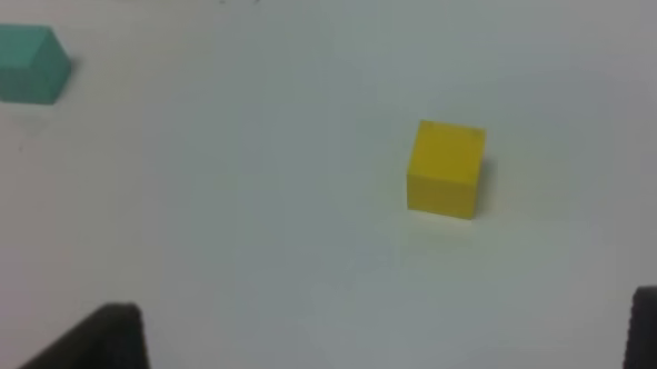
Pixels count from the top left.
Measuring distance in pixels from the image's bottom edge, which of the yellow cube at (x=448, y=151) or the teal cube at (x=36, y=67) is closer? the yellow cube
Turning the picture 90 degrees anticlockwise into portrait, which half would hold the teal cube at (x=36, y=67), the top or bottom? bottom
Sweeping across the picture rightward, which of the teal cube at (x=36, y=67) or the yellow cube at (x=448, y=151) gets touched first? the teal cube
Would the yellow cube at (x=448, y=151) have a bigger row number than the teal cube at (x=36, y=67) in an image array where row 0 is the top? yes
